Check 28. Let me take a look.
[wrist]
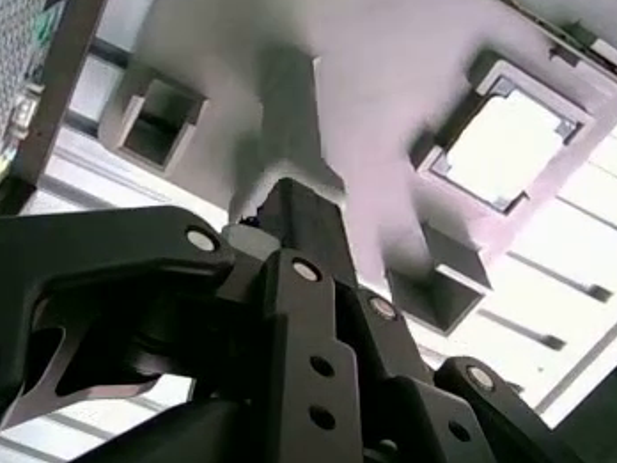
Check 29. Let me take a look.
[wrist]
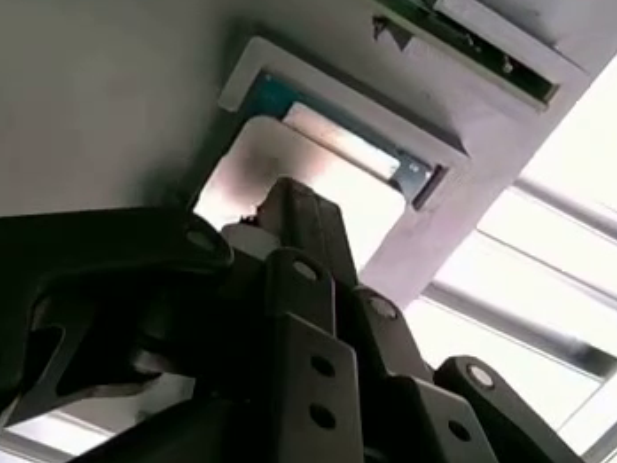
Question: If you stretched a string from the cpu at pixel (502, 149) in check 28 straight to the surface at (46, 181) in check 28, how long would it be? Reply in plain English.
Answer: Roughly 0.231 m in a straight line.

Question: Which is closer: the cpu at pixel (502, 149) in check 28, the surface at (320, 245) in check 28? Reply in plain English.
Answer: The surface at (320, 245) in check 28 is the nearer one.

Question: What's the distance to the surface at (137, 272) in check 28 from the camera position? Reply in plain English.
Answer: Roughly 0.099 m.

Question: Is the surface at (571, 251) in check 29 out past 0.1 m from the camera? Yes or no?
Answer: Yes.

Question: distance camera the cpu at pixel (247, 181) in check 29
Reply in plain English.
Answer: About 0.162 m.

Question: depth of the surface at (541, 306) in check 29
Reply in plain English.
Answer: Looks like 0.209 m.

